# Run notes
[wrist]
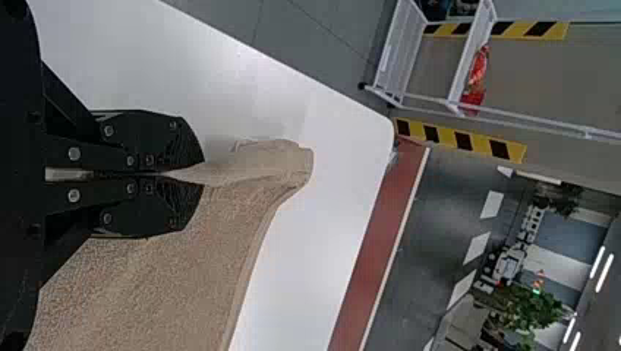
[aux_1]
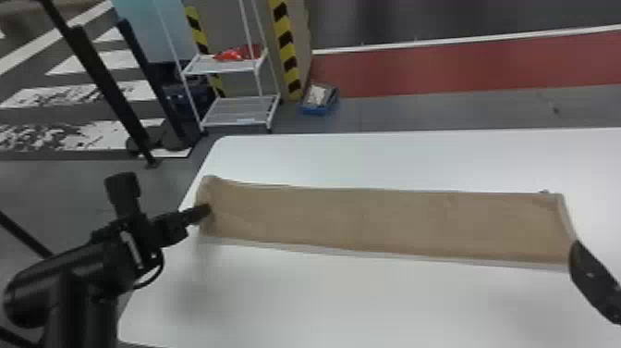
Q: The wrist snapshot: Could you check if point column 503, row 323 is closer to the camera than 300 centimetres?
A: no
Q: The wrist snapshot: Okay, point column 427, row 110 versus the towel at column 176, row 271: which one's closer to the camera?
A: the towel at column 176, row 271
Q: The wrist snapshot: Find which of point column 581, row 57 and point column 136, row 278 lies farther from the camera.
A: point column 581, row 57
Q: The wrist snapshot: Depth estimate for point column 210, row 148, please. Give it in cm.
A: 23.0 centimetres
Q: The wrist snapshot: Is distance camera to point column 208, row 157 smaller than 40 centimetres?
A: yes
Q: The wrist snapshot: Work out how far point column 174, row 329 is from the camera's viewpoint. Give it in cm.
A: 24.0 centimetres
